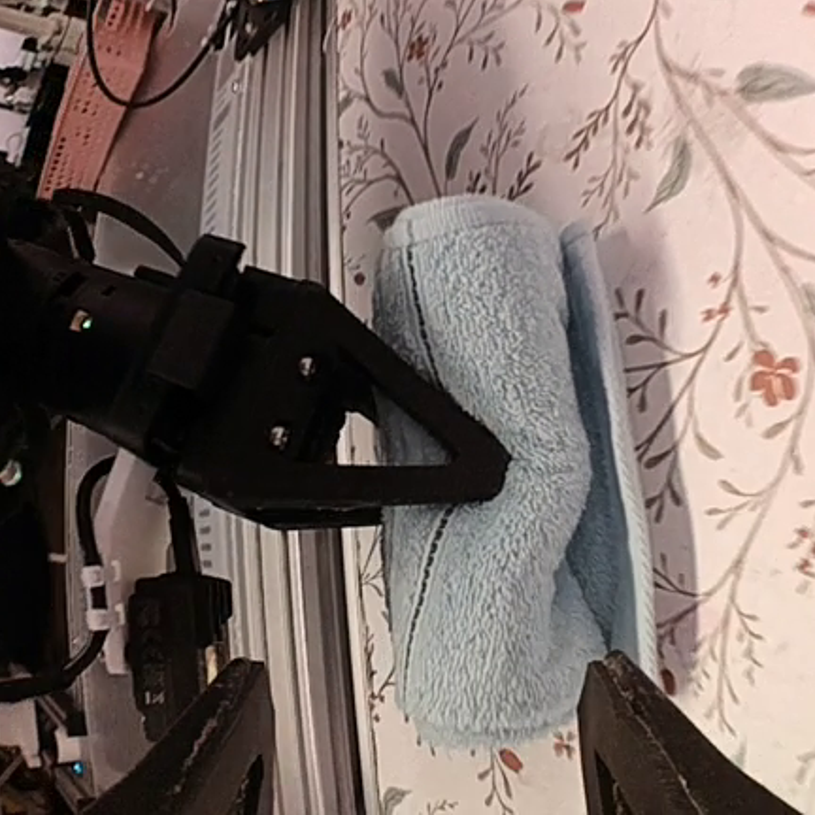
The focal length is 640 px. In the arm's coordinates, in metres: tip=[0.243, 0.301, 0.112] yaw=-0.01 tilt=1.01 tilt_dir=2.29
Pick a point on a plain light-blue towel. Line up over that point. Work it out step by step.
Plain light-blue towel: at (517, 587)
Spot straight below the gripper: (693, 597)
Offset right in the picture: about -0.036 m
Offset up in the picture: about 0.008 m
Picture right, in the arm's axes = (cos(yaw), sin(yaw)) = (cos(-0.01), sin(-0.01)) = (1.000, -0.010)
Picture up, in the arm's axes = (-sin(yaw), cos(yaw)) = (0.010, 1.000)
Move = offset right * picture right + offset up * picture up = -0.036 * (1.000, -0.010) + 0.008 * (0.010, 1.000) = (-0.036, 0.008) m
Goal = tip + move = (0.243, 0.301) + (-0.036, 0.008) = (0.207, 0.309) m
Distance to move = sqrt((-0.036)^2 + 0.008^2) = 0.037 m
Already lined up (within 0.02 m)? 0.037 >= 0.02, so no
